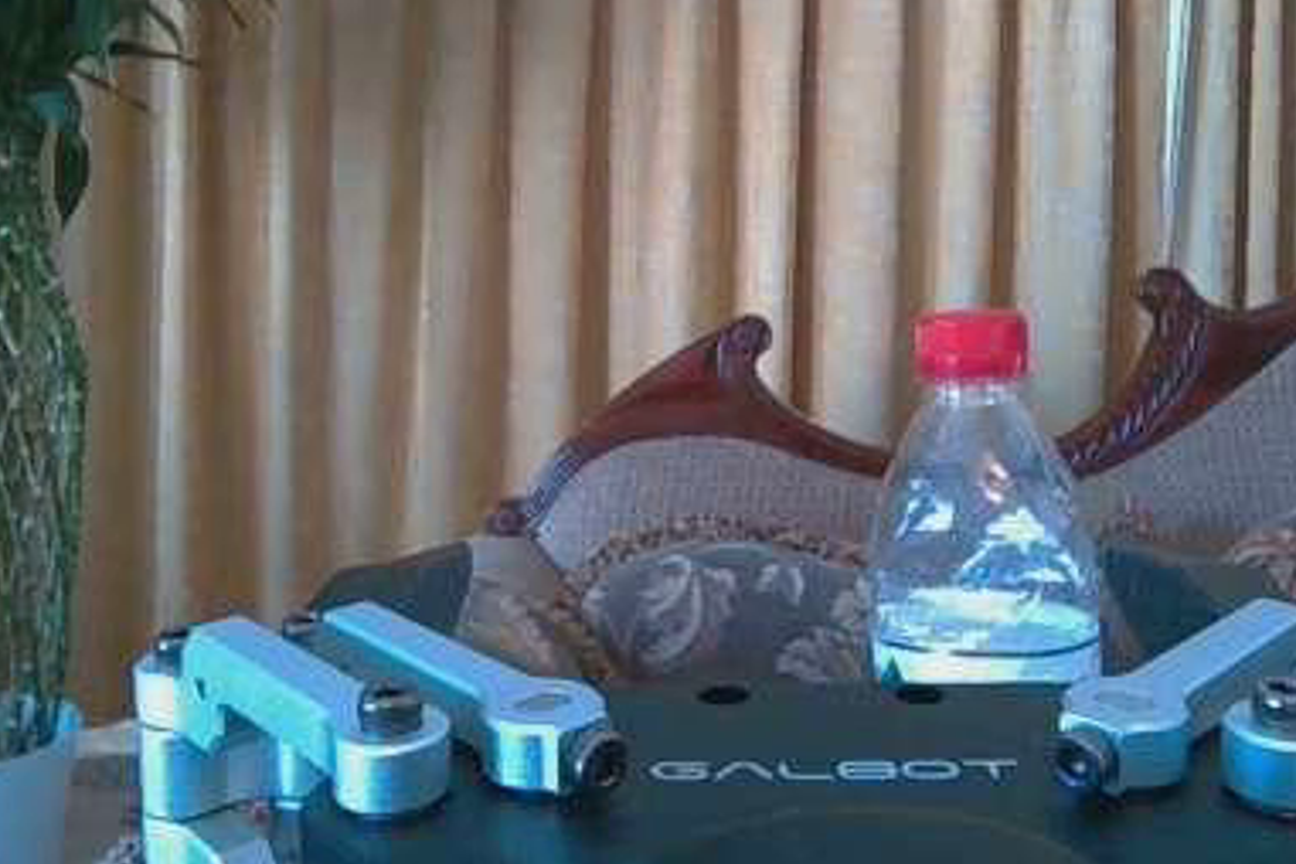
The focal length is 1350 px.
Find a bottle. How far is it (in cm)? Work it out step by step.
Pixel: (981, 508)
Edge pixels: (882, 501), (1073, 501)
Apparent size = 1073 - 882 = 191 px
Actual size ≈ 5.4 cm
Distance from the camera = focal length · actual size / apparent size = 1350 · 5.4 / 191 = 38.2 cm
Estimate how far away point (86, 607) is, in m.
2.368
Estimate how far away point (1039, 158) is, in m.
2.308
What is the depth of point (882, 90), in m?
2.313
